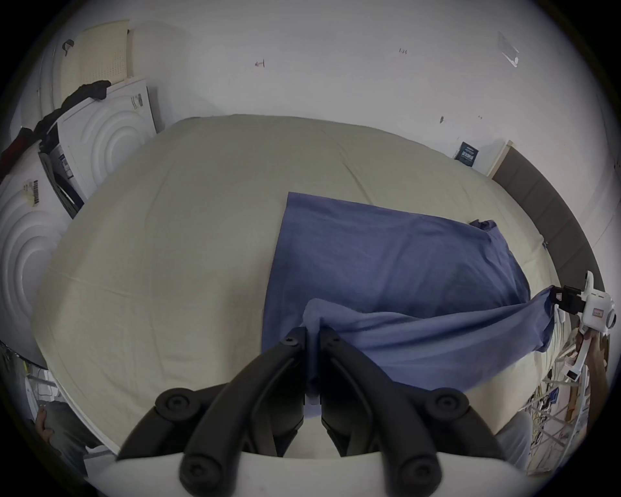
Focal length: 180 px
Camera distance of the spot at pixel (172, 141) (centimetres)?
Depth: 44.9 centimetres.

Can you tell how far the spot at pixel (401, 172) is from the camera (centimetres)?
Its depth is about 44.9 centimetres.

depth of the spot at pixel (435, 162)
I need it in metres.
About 0.591 metres.

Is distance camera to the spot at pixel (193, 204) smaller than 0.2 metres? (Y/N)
N

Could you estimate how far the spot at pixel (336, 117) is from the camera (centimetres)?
Estimated at 76.3 centimetres.

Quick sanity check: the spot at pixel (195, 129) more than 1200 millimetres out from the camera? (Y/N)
N

